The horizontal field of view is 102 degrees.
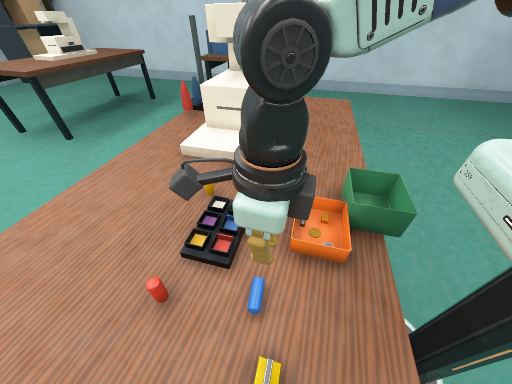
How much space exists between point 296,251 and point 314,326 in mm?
153

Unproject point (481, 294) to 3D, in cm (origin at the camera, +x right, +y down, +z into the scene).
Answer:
(53.4, 24.3, 49.2)

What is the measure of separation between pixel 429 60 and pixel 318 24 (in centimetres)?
510.9

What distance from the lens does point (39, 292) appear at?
0.42m

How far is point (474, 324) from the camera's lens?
1.628ft

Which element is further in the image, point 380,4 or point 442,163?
point 442,163

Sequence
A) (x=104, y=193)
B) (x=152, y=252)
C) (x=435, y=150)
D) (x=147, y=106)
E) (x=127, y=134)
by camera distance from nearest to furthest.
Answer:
(x=152, y=252)
(x=104, y=193)
(x=435, y=150)
(x=127, y=134)
(x=147, y=106)

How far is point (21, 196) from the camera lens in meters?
1.77

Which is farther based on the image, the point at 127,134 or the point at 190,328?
the point at 127,134

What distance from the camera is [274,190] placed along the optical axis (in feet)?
0.56

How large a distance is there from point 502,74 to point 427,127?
2.18 m

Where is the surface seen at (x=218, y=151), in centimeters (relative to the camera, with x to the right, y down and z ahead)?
(-14.2, -15.3, 78.5)

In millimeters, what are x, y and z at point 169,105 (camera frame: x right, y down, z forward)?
(-1479, -1479, 3552)

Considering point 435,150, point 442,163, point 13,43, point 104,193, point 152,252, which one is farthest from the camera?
point 13,43

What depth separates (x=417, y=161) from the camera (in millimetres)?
2201

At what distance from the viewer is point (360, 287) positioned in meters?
0.43

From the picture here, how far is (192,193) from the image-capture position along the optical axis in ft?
0.66

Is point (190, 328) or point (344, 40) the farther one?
point (190, 328)

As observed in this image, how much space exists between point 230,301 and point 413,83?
5.09m

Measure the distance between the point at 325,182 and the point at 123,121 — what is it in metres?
3.32

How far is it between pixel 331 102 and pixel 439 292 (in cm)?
127.5

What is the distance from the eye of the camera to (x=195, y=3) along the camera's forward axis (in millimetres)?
3957

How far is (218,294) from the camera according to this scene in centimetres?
42.1
